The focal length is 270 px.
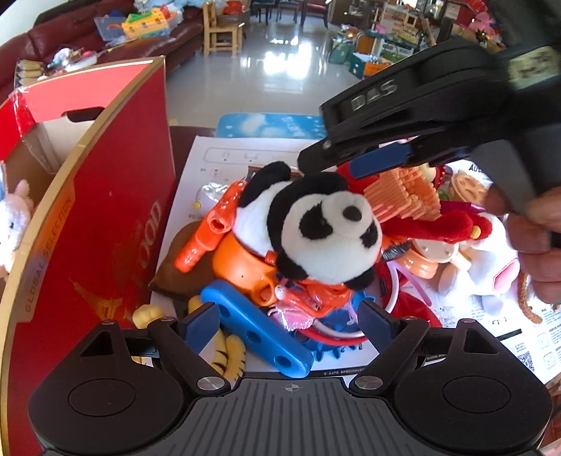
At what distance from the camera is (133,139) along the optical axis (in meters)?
0.22

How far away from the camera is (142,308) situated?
0.24m

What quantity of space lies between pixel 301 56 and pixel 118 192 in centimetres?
279.1

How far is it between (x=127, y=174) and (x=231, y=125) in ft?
1.14

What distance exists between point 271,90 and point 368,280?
186.0 centimetres

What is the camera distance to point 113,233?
20.3 centimetres

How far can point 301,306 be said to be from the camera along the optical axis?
235 mm

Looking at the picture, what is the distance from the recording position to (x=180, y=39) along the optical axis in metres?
1.57

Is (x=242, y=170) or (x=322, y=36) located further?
(x=322, y=36)

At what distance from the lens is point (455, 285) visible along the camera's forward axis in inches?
11.79

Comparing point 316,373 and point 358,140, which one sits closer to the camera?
point 358,140

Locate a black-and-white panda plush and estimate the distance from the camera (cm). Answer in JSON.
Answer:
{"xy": [326, 230], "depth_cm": 17.1}

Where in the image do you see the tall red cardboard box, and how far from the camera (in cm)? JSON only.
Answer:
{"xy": [99, 230], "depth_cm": 17.7}

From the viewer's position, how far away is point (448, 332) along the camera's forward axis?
7.9 centimetres

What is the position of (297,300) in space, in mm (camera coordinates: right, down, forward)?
(15, 65, 235)

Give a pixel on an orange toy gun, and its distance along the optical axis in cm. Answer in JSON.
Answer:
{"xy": [207, 234], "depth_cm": 25.0}

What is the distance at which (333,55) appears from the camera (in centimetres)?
224.8

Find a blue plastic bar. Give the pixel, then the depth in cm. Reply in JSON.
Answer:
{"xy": [257, 335], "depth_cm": 23.6}

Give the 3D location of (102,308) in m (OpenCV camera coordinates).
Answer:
(-0.150, 0.065, 0.182)

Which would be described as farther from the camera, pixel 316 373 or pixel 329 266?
pixel 316 373

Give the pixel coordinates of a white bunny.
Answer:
[9,220]

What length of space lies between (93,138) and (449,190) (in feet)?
1.73

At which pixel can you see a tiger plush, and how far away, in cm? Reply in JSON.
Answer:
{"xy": [229, 353], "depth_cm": 23.3}
